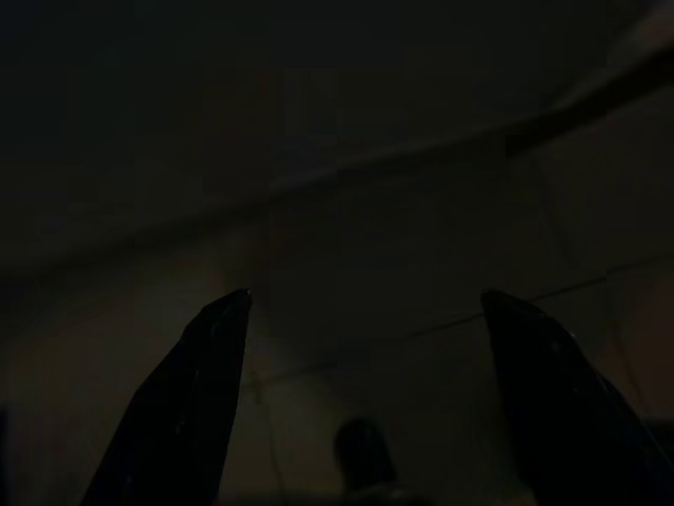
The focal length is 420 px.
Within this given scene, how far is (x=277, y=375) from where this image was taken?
62.0 cm

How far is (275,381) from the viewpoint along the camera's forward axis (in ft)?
2.026

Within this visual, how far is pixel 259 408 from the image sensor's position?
604 mm

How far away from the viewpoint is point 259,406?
60.5 cm

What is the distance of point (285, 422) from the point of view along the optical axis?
59.8 cm

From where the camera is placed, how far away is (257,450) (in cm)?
58.5

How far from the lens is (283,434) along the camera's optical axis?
59.2 centimetres

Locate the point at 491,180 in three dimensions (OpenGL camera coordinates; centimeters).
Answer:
(28.0, 13.3, -76.2)

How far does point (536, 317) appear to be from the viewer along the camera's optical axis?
0.088 m

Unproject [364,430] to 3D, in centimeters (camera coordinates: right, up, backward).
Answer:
(3.9, -24.4, -58.0)

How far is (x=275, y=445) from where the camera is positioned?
1.930 feet
